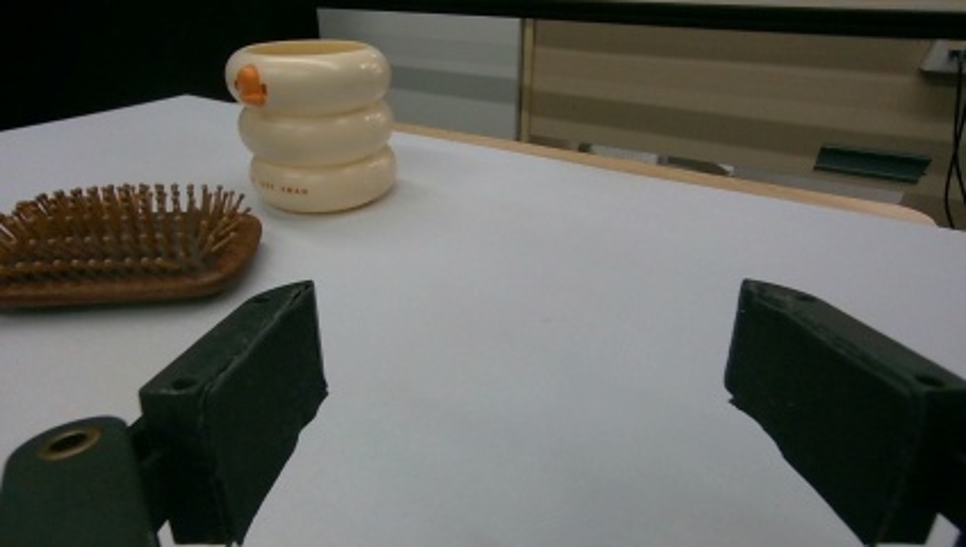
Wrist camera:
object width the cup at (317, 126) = 9.5 cm
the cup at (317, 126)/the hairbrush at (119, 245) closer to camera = The hairbrush
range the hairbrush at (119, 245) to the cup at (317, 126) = 12.4 cm
